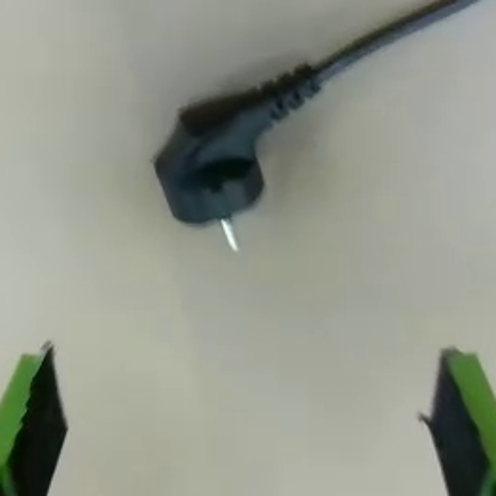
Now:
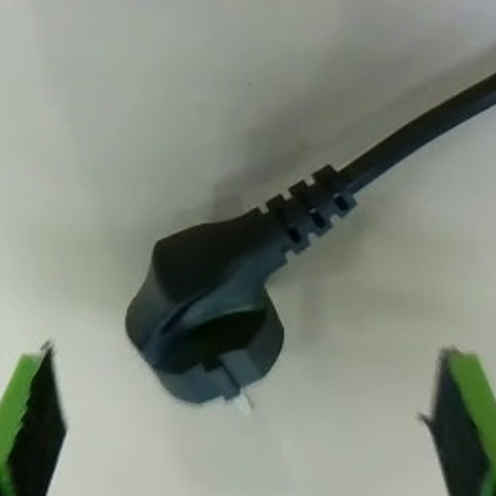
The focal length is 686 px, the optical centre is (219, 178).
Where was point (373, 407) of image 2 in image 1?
[324, 261]
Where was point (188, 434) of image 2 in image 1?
[180, 280]
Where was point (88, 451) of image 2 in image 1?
[96, 298]
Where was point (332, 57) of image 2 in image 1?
out of view
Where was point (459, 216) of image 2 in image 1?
[392, 111]
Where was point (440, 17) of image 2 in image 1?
out of view
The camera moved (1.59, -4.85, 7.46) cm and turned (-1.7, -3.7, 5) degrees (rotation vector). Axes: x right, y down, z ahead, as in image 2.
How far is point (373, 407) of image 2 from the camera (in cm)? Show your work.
In image 1: (324, 261)
Lens distortion: too large to triangulate
Depth ≈ 19.6 cm
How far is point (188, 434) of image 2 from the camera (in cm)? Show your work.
In image 1: (180, 280)
Lens distortion: too large to triangulate
Depth ≈ 21.4 cm
